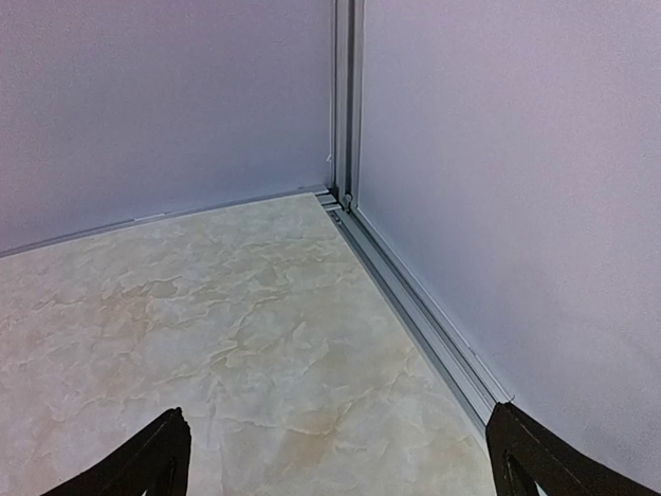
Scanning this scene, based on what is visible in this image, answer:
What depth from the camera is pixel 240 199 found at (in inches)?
18.70

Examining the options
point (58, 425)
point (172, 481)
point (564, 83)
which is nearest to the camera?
point (172, 481)

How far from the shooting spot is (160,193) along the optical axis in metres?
0.430

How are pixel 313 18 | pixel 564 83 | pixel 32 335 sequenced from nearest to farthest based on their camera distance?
pixel 564 83
pixel 32 335
pixel 313 18

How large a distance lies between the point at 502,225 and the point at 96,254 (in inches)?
15.87

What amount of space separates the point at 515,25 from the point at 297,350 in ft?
0.887

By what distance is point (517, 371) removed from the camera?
0.771ft

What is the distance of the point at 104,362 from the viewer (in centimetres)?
23.4

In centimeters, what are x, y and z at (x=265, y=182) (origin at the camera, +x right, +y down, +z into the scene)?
(-8.7, -8.8, 47.7)

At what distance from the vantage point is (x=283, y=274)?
0.327 m

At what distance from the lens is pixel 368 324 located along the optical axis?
10.93 inches

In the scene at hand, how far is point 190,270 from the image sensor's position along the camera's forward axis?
33.1 centimetres

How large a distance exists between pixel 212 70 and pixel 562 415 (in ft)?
1.553

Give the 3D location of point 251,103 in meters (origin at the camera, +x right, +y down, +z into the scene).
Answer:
(-0.098, -0.178, 0.412)

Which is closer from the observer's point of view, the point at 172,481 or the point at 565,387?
the point at 172,481

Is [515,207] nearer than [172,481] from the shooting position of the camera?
No

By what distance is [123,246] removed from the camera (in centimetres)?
36.0

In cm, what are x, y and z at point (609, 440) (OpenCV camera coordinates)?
(17.1, 11.9, 15.3)

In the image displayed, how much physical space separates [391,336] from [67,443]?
0.251 m

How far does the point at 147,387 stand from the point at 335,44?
0.418 metres

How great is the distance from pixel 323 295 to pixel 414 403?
12.3cm

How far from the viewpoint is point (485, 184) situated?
0.250 m

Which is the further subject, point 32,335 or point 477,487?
point 32,335
